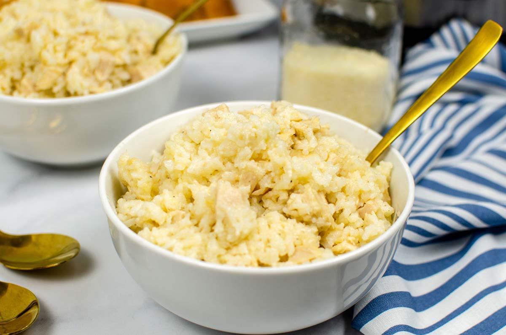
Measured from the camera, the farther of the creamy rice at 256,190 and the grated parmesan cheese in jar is the grated parmesan cheese in jar.
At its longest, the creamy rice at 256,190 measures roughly 12.7 centimeters.
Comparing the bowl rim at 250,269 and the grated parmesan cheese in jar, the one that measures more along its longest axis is the bowl rim.
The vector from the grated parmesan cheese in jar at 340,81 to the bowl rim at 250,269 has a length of 26.3 centimeters.
